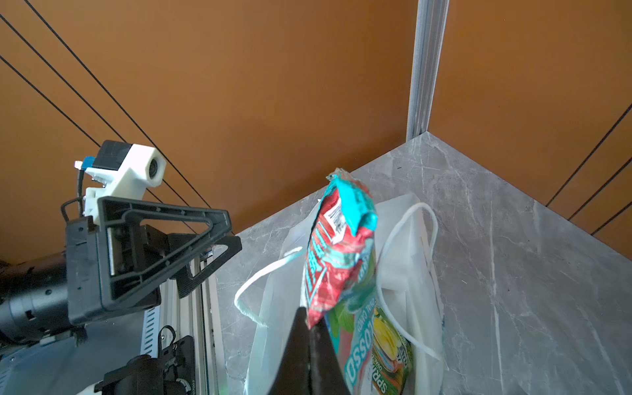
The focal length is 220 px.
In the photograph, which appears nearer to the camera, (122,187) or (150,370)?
(122,187)

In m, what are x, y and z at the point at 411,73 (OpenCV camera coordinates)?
(0.262, -0.284, 0.564)

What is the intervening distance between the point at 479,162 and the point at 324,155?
389 mm

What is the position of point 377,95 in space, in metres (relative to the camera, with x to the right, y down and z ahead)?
(0.174, -0.233, 0.564)

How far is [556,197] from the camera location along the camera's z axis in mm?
429

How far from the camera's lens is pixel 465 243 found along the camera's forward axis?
0.446m

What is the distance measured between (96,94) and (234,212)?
0.350 m

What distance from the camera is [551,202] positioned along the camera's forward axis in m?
0.439

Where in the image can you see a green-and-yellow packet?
[383, 341]

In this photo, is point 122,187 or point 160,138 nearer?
point 122,187

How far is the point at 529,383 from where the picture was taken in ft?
1.020

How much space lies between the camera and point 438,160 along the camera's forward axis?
1.951 ft

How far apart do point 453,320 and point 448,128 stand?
44.5 cm

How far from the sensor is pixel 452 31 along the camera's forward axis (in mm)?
473

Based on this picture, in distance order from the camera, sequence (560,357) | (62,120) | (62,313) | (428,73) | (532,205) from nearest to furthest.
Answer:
(62,313) < (560,357) < (62,120) < (532,205) < (428,73)

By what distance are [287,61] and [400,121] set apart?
381mm

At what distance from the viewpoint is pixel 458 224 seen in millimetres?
474

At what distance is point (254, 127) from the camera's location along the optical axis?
486mm
